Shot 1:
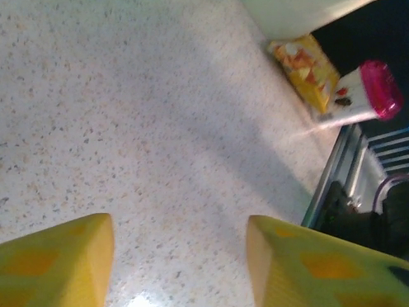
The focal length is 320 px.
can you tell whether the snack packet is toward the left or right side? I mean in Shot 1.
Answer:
right
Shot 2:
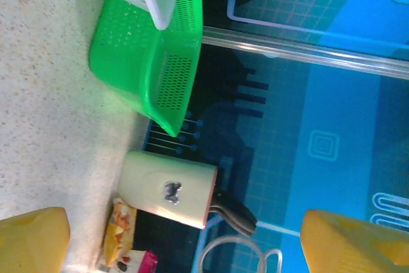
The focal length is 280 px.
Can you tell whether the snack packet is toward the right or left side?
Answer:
left
